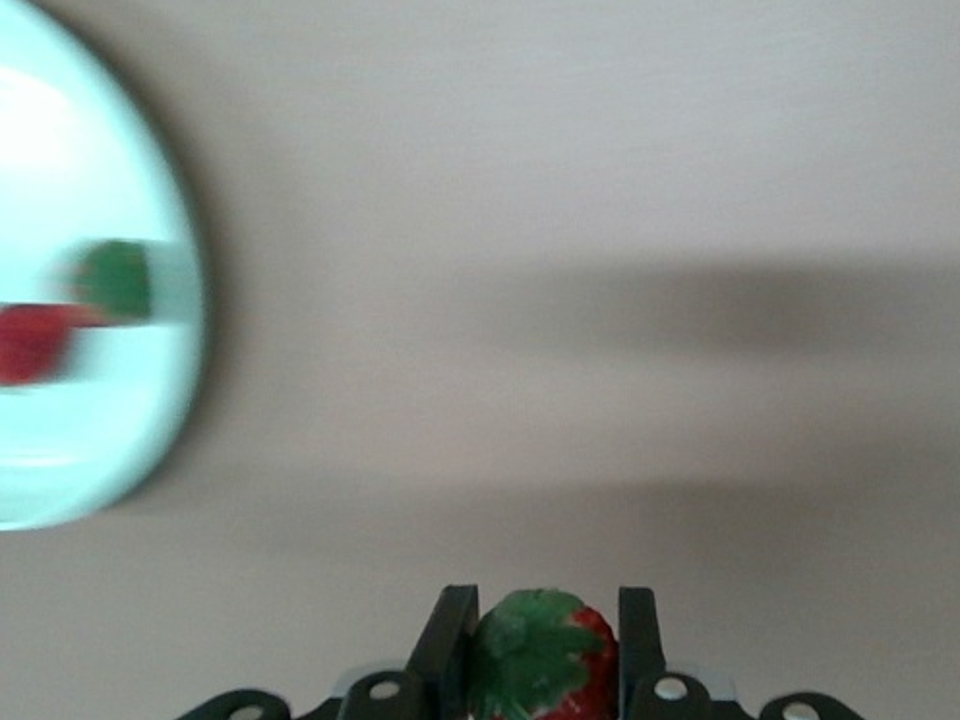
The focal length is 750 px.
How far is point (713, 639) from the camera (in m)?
0.268
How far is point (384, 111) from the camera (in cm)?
24.5
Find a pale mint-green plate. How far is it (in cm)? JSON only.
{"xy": [68, 169], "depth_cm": 26.2}
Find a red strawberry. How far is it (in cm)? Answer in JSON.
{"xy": [20, 343], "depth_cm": 26.2}
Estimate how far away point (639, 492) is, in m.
0.260
